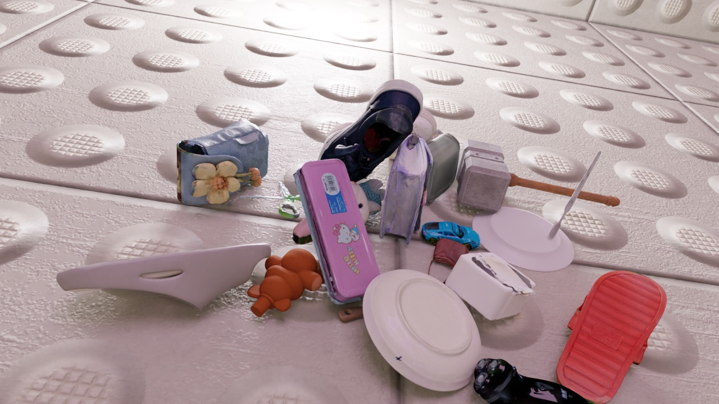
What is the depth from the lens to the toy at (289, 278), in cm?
73.0
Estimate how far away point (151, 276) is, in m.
0.65
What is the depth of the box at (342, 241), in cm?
75.5
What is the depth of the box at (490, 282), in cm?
76.2
